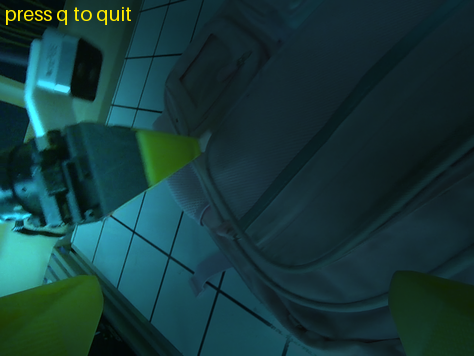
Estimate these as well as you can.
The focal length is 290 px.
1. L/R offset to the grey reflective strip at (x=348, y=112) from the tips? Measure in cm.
5.8 cm right.
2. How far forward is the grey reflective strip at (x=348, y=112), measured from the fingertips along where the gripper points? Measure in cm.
8.9 cm.
